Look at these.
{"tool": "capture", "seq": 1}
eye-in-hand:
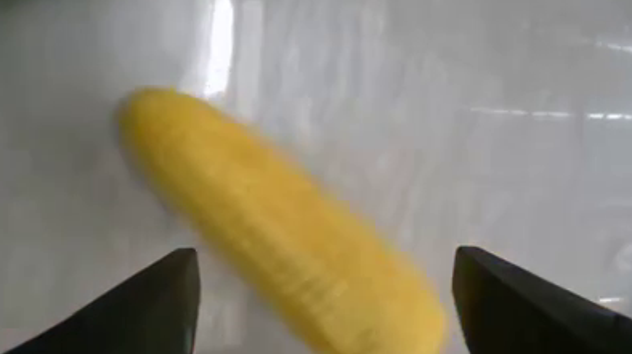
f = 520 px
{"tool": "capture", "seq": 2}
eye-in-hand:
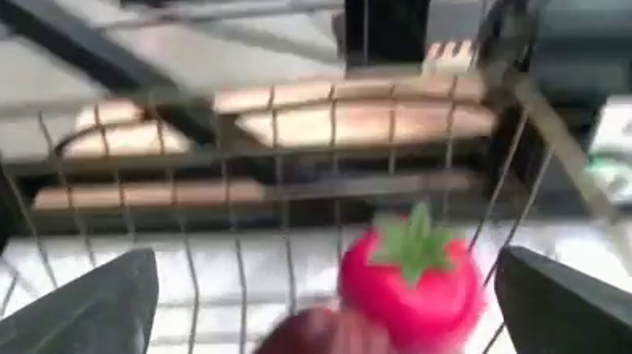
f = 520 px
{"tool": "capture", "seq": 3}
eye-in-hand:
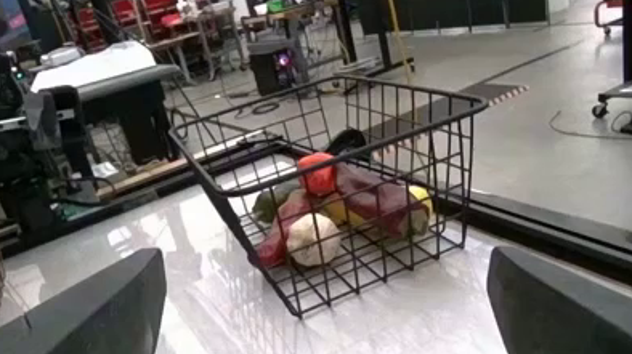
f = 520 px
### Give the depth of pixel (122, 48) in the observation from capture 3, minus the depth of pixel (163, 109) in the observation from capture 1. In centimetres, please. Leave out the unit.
120.8

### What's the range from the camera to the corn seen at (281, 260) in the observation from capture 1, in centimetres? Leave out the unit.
16.2

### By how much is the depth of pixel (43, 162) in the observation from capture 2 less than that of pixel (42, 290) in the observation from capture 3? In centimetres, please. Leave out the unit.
22.0

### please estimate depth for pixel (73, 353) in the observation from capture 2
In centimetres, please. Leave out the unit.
6.9

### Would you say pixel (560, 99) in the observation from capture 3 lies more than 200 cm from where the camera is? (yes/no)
Yes

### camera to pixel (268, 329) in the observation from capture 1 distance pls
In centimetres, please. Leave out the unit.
20.1

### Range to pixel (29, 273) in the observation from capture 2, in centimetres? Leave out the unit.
31.3

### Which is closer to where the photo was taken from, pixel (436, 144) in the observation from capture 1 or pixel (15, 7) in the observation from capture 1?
pixel (15, 7) in the observation from capture 1

